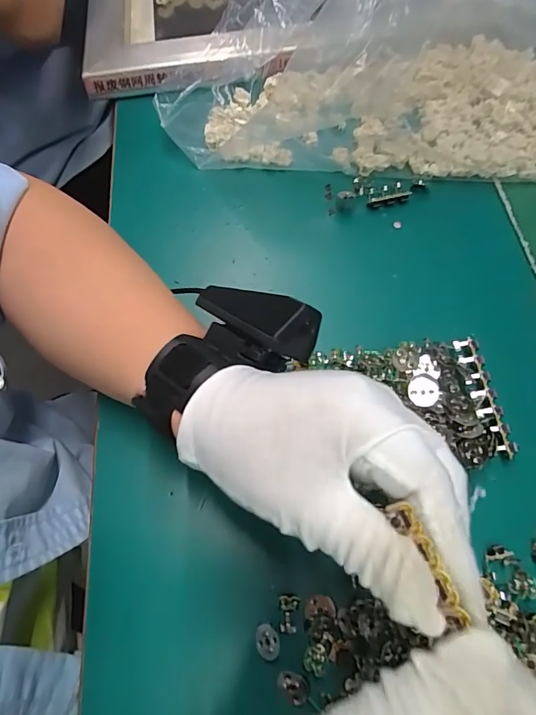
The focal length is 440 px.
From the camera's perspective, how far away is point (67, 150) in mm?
563

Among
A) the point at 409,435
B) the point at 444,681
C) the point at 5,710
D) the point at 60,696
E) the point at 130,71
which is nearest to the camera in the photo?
the point at 444,681

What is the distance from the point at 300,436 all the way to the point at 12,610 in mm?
209

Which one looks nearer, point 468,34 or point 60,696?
point 60,696

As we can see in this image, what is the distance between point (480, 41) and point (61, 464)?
49.7 cm

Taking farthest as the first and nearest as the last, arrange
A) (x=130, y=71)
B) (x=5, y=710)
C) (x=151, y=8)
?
(x=151, y=8) → (x=130, y=71) → (x=5, y=710)

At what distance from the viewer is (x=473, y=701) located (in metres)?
0.124

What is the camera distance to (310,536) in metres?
0.160

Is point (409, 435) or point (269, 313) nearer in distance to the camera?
point (409, 435)

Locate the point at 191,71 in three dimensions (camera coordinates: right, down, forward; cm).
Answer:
(-7.2, -25.8, 37.9)

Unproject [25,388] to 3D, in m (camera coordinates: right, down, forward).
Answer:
(-0.258, 0.032, 0.431)

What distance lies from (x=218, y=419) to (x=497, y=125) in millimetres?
348

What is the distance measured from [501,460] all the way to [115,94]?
0.432 m

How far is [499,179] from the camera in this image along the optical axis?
1.178ft

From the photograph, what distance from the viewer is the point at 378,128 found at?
1.211 ft

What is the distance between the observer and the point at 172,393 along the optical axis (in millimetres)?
202

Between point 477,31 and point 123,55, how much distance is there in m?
0.318

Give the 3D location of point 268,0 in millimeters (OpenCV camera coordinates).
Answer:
(-4, -296, 355)

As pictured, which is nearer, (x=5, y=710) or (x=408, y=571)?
(x=408, y=571)

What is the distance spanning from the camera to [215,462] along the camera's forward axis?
181mm

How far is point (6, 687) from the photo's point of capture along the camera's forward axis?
0.198 metres

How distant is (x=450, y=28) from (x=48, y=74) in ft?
1.473

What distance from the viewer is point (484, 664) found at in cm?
12.7
